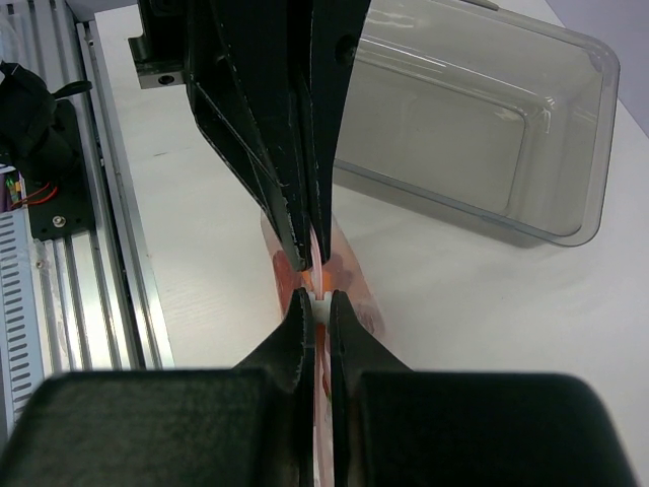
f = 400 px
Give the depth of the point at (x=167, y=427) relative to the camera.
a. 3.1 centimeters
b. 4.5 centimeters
a
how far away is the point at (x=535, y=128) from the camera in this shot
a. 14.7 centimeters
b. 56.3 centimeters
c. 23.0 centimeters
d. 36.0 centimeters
b
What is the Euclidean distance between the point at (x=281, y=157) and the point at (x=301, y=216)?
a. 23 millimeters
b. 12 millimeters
a
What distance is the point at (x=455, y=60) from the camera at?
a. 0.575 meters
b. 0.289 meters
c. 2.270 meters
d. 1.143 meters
a
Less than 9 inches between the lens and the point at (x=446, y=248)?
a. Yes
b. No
b
